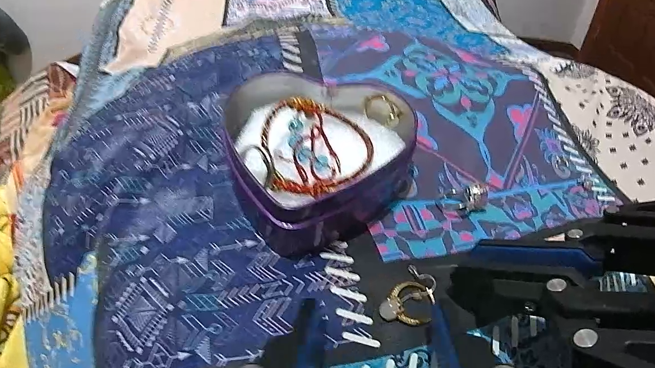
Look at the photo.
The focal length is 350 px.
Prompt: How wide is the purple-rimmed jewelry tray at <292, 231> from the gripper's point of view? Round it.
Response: Just about 8 centimetres.

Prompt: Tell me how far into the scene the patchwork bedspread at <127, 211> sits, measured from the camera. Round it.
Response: It's roughly 15 centimetres from the lens.

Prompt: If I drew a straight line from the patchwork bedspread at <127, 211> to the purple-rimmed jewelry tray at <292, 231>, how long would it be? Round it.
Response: Around 10 centimetres.

